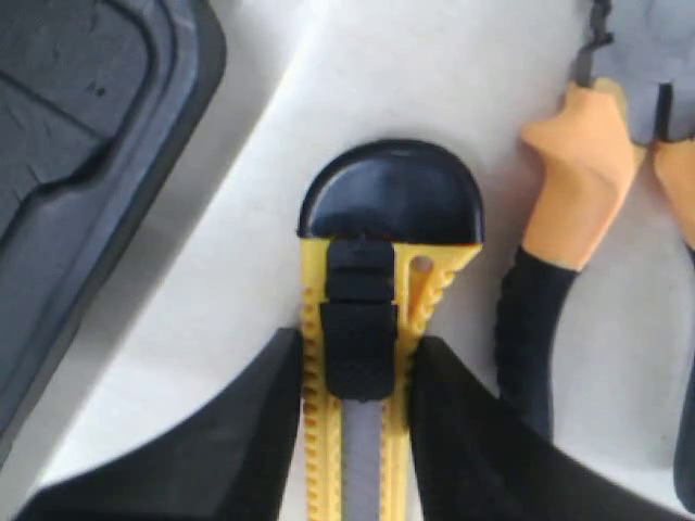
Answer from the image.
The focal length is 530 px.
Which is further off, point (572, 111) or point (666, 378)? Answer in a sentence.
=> The farther one is point (666, 378).
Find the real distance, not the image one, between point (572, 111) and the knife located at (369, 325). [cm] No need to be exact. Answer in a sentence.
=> My estimate is 6 centimetres.
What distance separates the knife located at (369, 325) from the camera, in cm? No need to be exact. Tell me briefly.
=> Close to 11 centimetres.
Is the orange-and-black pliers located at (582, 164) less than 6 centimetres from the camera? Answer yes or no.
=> no
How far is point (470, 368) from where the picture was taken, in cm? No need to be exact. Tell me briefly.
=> Somewhere near 12 centimetres.
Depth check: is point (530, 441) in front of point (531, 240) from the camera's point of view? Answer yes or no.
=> yes
